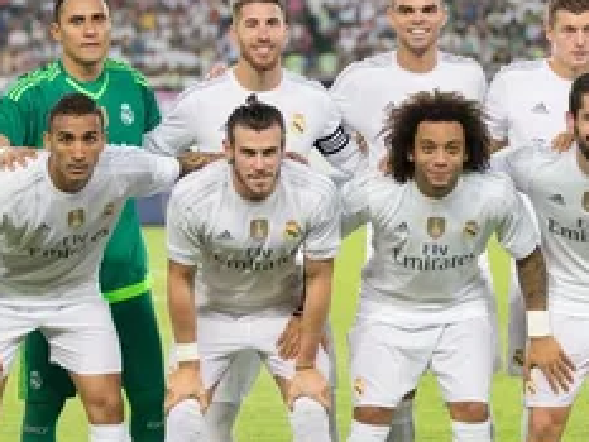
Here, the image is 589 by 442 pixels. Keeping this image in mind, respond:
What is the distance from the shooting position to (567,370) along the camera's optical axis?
345 inches

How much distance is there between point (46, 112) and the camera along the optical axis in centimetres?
926

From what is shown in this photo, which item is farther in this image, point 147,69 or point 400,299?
point 147,69

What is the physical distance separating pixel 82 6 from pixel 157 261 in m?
19.0

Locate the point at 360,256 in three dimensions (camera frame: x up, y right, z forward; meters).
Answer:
(-0.50, 0.93, 30.29)

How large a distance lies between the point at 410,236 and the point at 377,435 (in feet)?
2.80

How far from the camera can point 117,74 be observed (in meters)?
9.44

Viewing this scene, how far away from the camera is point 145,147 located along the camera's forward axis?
9484 millimetres

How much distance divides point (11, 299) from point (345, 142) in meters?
1.68

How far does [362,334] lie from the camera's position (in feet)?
29.3

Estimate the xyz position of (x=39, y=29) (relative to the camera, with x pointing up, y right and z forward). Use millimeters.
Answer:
(3813, -5059, 42753)

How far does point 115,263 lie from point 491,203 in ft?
5.74

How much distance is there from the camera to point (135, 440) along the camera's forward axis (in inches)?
385

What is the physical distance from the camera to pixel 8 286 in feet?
29.3

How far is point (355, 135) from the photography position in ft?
31.5

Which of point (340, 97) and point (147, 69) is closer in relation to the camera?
point (340, 97)

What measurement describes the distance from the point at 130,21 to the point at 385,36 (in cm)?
542

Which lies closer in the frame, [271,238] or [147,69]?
[271,238]

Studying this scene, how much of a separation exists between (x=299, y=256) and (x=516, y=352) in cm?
107

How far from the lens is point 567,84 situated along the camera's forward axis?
31.3ft

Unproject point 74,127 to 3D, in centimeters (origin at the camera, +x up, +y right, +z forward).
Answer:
(37, -86, 841)
